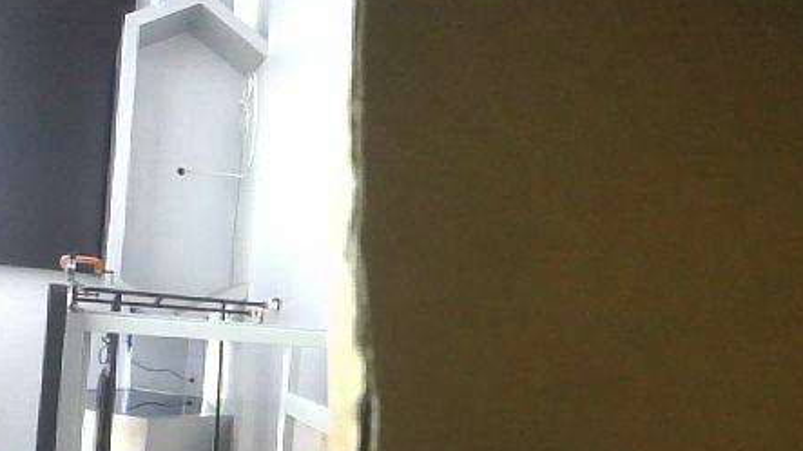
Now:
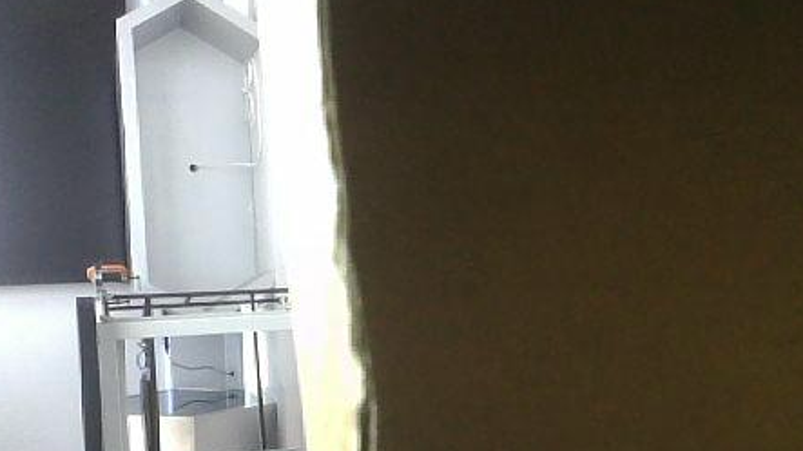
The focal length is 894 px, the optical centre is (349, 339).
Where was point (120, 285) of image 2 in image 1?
[92, 277]
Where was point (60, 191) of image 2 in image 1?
[44, 176]
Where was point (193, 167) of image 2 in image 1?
[181, 171]
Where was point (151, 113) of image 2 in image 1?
[146, 112]
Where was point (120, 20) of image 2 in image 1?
[129, 16]
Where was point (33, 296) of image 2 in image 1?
[2, 277]
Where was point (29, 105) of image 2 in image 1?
[25, 88]
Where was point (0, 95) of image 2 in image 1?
out of view
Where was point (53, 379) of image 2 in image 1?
[10, 363]
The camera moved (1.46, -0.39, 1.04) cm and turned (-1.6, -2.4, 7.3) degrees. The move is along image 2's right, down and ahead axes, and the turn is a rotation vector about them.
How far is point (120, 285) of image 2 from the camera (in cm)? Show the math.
Same point in image 1: (92, 277)
Lens distortion: small
Corrected for the turn = (92, 277) rotated by (1.6, 2.4, -7.3) degrees = (124, 283)
Disparity in x = 124 - 120 = 4 px, too small to triangulate
Estimated depth ≈ 375.5 cm
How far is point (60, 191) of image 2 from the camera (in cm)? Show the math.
Same point in image 1: (44, 176)
Lens distortion: small
Corrected for the turn = (44, 176) rotated by (1.6, 2.4, -7.3) degrees = (64, 190)
Disparity in x = 64 - 60 = 4 px, too small to triangulate
Estimated depth ≈ 391.1 cm
